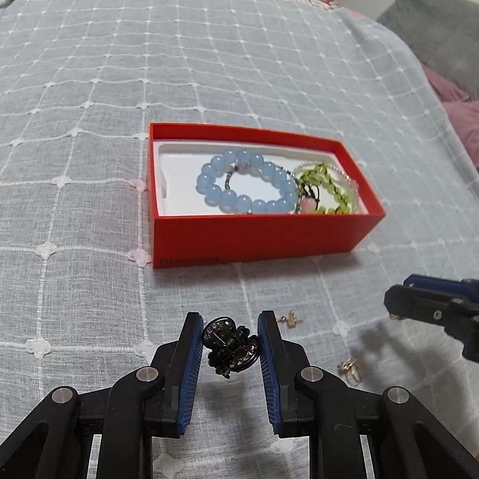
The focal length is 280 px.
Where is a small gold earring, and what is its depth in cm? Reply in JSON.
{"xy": [291, 318], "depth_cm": 19.4}
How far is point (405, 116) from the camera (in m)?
0.526
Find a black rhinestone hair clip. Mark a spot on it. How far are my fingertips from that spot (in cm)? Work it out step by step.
Where the fingertips would meet: at (233, 314), depth ≈ 13.1 cm
Black rhinestone hair clip: at (230, 347), depth ≈ 11.5 cm
Ahead = object depth - fingertip depth = 11.5 - 13.1 = -1.6 cm
Right of the fingertips ≈ -0.1 cm
Down from the fingertips ≈ 1.1 cm
Distance = √(ahead² + right² + down²) = √((-1.6)² + (-0.1)² + 1.1²) = 1.9 cm
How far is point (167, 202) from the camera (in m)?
0.182
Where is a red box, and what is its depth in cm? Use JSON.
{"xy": [264, 236], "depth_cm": 19.0}
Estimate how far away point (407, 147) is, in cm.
43.9
